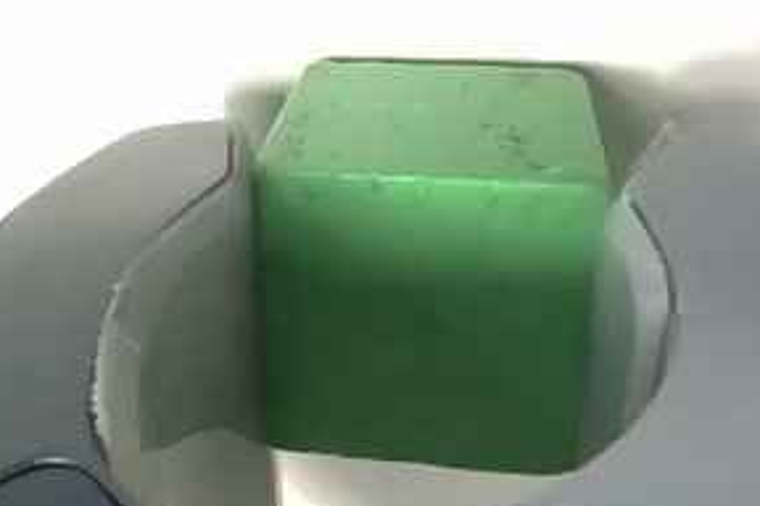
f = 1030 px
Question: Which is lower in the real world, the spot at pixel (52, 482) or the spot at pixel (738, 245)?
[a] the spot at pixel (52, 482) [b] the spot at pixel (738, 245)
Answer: b

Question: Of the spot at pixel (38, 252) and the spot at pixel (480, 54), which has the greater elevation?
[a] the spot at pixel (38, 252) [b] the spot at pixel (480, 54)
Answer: a

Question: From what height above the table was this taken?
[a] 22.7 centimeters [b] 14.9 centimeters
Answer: b

